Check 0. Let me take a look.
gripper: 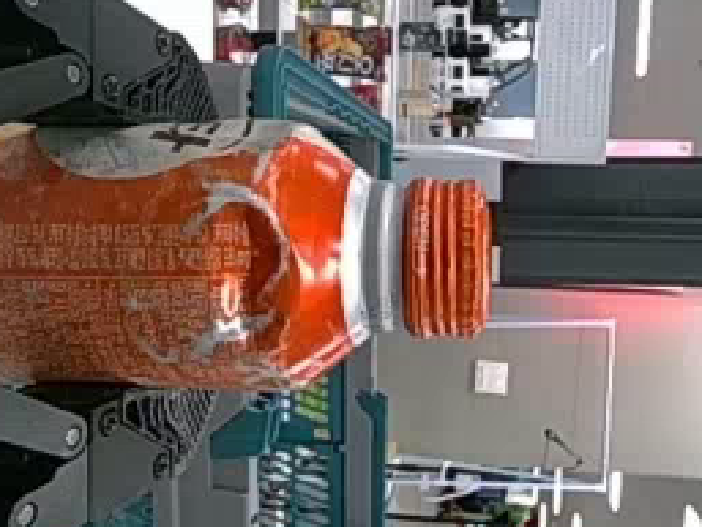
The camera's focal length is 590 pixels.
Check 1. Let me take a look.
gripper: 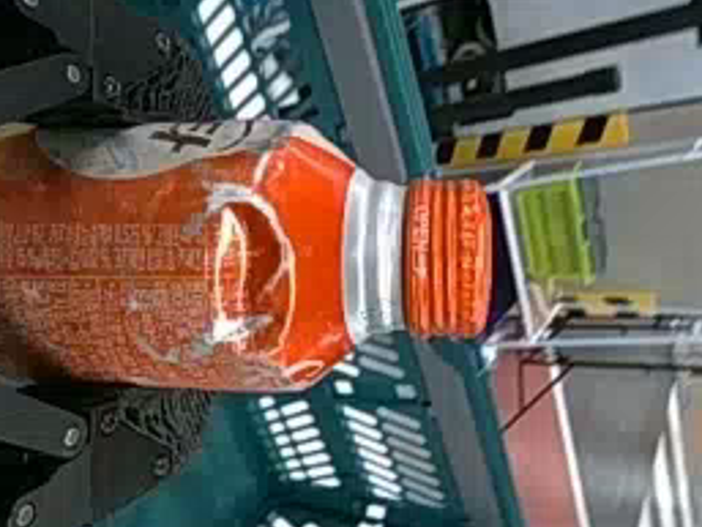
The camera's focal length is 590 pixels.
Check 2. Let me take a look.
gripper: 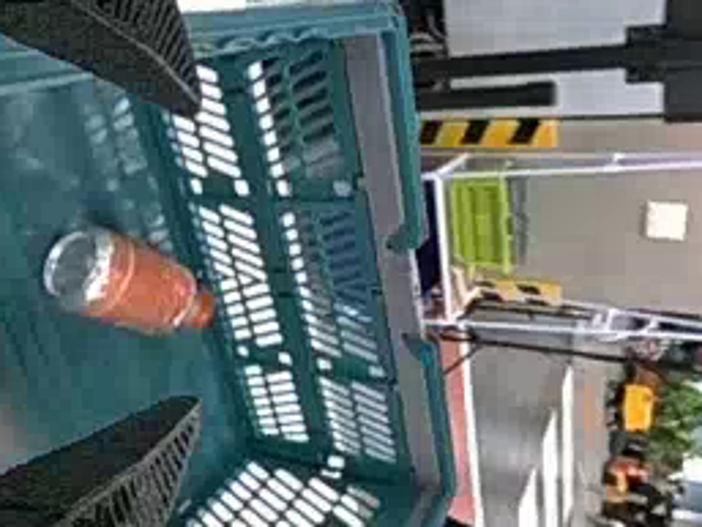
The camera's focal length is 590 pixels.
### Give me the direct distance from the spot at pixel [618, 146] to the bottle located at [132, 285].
1.87 meters.

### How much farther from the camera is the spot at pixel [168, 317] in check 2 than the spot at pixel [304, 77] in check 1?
0.15 meters.

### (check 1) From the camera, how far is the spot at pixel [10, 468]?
0.13 meters.

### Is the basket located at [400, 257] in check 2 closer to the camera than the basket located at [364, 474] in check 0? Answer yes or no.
Yes.

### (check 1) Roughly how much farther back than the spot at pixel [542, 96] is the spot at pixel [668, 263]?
0.45 meters.

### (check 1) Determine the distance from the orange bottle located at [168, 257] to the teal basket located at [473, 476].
0.33 meters.

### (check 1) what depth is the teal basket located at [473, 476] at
0.40 meters.

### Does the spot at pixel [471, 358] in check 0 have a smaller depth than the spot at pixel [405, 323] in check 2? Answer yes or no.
No.

